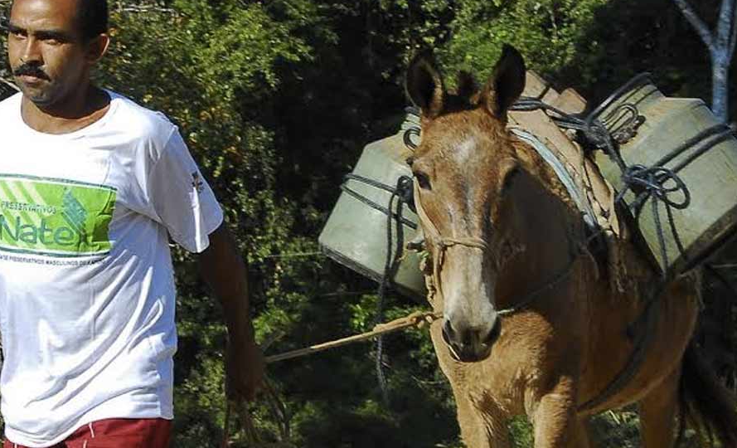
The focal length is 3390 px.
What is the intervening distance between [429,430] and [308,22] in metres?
3.95

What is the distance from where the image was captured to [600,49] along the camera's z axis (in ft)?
105

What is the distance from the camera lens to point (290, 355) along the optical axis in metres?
10.0

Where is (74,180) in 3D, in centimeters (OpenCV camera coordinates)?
(-63, -9, 720)

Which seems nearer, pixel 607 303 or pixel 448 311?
pixel 448 311

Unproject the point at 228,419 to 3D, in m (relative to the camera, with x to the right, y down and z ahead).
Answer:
(-0.35, 0.49, 8.57)

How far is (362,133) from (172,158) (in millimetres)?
26850

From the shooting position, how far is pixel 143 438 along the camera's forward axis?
7273 mm

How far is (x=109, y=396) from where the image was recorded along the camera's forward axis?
23.7 feet

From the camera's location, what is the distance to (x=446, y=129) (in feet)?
34.8

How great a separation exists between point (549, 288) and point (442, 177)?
1.33 metres

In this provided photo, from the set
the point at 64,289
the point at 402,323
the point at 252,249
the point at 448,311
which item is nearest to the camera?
the point at 64,289

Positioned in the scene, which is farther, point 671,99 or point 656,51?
point 656,51

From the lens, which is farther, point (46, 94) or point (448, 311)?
point (448, 311)

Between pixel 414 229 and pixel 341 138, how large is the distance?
21.5 m

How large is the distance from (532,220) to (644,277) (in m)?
2.09

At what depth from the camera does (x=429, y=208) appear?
10.5 metres

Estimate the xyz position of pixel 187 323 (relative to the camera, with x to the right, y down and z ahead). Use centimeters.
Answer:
(-164, 90, 3080)

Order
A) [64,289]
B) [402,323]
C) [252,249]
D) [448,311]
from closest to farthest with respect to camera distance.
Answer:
[64,289]
[448,311]
[402,323]
[252,249]

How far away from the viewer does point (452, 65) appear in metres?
31.2

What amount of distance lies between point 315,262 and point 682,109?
18.6 meters

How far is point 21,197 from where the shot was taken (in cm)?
725

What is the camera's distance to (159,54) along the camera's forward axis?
22.5 meters
